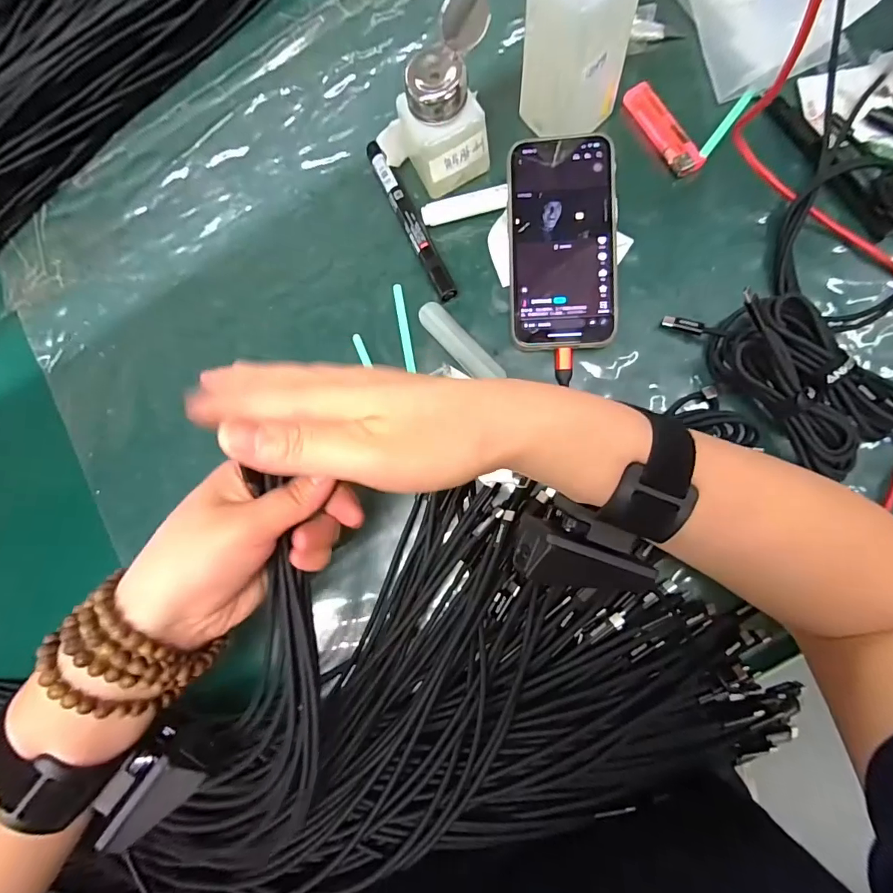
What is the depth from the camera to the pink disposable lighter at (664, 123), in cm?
32.6
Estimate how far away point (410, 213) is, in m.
0.34
